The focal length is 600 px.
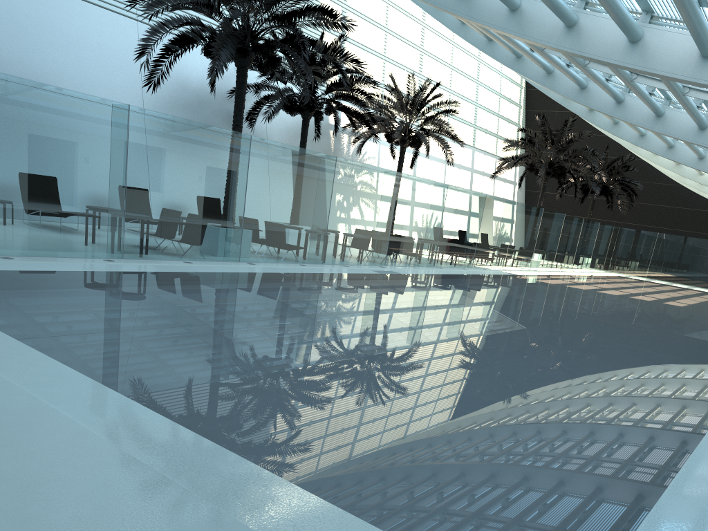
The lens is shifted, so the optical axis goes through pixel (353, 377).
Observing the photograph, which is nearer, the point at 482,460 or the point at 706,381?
the point at 482,460

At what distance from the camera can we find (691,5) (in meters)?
6.22

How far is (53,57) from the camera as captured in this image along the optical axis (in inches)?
610

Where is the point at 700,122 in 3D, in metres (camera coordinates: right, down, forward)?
(7.06, -5.21, 12.28)

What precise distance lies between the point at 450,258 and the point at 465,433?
16.7 meters

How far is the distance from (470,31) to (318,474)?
15671 millimetres

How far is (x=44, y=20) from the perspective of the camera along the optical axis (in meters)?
15.2

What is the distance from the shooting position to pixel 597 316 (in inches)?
549

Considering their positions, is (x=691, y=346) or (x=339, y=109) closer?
(x=691, y=346)

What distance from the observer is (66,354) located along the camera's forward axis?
5.29 meters

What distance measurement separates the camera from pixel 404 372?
6423mm

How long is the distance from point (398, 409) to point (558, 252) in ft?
86.0

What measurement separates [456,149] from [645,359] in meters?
26.1

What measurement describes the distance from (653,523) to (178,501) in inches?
112

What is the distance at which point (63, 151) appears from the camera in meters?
9.72

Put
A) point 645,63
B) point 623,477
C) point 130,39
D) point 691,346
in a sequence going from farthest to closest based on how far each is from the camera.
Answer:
point 130,39 > point 691,346 > point 645,63 > point 623,477

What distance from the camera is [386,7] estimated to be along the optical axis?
2669 centimetres

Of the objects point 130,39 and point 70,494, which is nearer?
point 70,494

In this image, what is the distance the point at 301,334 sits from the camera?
7422 mm

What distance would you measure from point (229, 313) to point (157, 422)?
4097mm

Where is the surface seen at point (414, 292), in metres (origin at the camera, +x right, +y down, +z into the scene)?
(1.33, -1.87, 13.21)

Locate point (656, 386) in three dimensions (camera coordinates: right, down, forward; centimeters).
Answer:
(381, 12, 760)

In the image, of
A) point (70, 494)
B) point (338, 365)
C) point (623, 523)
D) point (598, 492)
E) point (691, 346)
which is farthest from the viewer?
point (691, 346)
